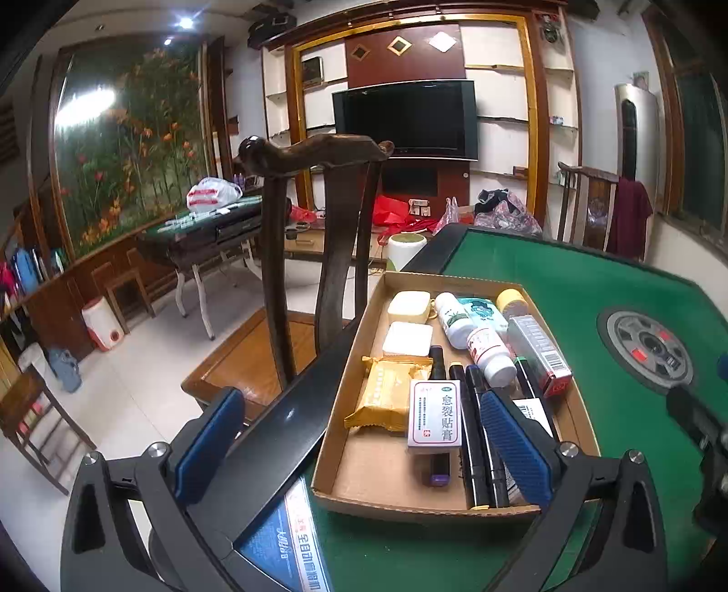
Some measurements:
Need depth of the surface at (558,461) from the camera. Answer in a sentence.
Answer:
The estimated depth of the surface at (558,461) from the camera is 5.6 cm.
i need the depth for the surface at (354,515)
Answer in a sentence.
Answer:
The surface at (354,515) is at a depth of 14.7 cm.
Tell me the distance between the surface at (384,279) and the surface at (306,266). Answer in a sentence.
Answer:
Taking depth into account, the surface at (384,279) and the surface at (306,266) are 229.0 cm apart.
The surface at (384,279) — depth? Answer in a sentence.
Answer:
The distance between the camera and the surface at (384,279) comes out to 38.0 cm.
